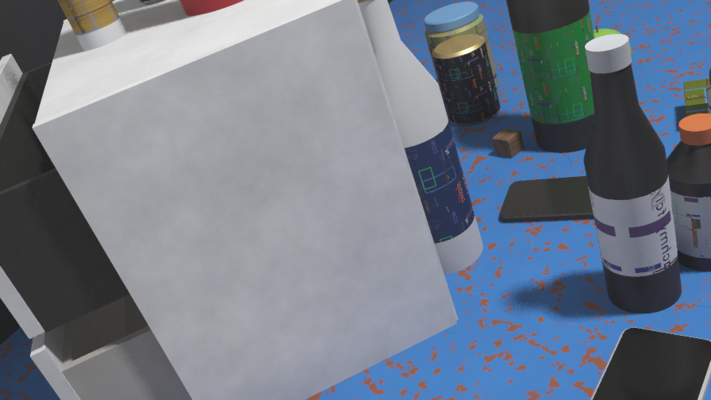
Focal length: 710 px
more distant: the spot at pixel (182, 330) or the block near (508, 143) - The block near (508, 143)
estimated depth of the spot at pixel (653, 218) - 54.8 centimetres
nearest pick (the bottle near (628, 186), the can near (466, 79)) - The bottle
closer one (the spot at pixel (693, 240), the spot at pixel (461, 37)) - The spot at pixel (693, 240)
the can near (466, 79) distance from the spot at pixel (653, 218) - 46.0 centimetres
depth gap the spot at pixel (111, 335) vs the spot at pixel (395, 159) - 16.1 centimetres
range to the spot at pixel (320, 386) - 63.4 centimetres
